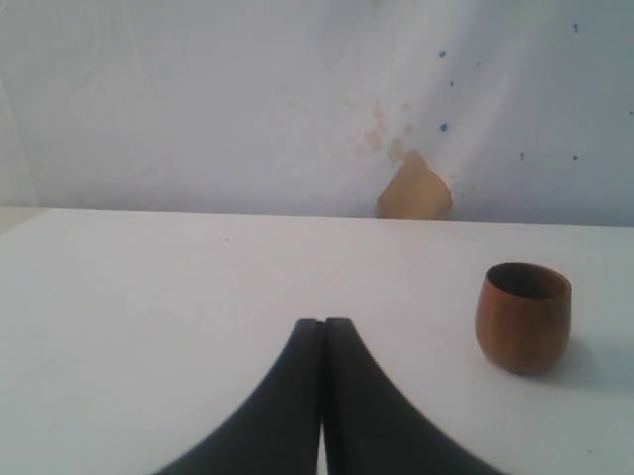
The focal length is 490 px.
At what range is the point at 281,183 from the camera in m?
0.782

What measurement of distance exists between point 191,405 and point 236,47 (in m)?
0.511

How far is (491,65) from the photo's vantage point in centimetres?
68.1

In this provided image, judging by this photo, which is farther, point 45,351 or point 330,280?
point 330,280

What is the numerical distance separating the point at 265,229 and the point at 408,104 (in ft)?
0.910

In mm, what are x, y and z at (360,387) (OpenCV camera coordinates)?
(8, 29, 83)

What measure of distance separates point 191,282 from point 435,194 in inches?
15.96

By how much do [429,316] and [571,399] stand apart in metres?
0.140

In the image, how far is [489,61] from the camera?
0.680 metres

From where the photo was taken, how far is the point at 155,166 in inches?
30.86

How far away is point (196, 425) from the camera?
348mm

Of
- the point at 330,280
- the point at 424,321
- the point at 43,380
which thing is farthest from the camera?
the point at 330,280

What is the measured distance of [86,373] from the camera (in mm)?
403

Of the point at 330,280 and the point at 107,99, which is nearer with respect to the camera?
the point at 330,280

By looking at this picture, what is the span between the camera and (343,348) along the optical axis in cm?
9.8

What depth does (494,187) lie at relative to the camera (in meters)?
0.744

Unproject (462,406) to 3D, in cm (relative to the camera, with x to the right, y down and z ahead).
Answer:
(10.8, 14.0, 36.2)

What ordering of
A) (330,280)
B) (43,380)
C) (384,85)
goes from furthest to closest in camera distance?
(384,85) > (330,280) > (43,380)

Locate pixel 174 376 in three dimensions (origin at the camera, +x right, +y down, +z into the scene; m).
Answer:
(-0.113, 0.130, 0.396)

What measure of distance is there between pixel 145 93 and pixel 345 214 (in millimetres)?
359

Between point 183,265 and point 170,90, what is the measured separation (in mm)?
294

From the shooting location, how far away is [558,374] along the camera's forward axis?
39.6cm

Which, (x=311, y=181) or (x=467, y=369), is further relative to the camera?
(x=311, y=181)
